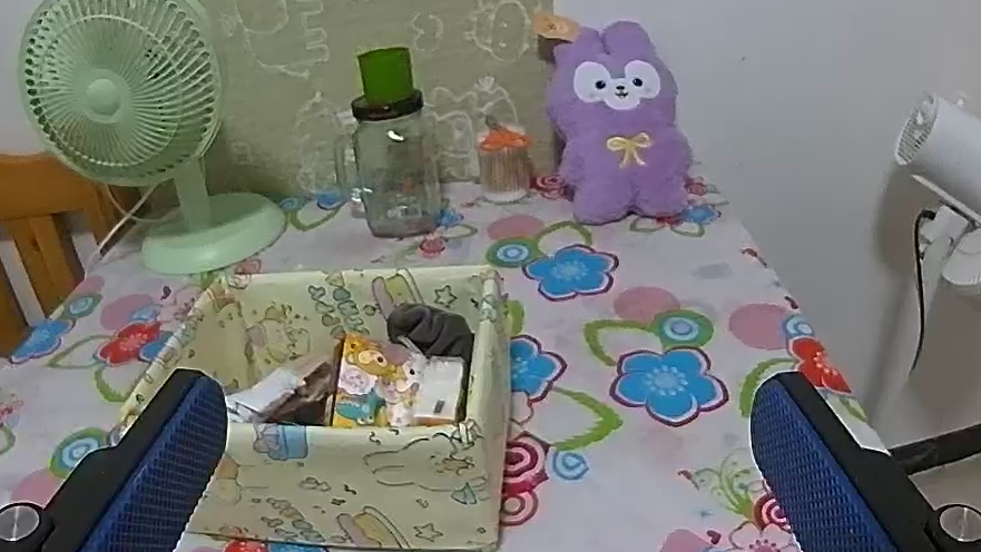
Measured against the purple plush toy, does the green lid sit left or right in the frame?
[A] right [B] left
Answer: B
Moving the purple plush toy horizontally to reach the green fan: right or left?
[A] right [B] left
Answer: B
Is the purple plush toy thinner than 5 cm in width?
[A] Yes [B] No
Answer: B
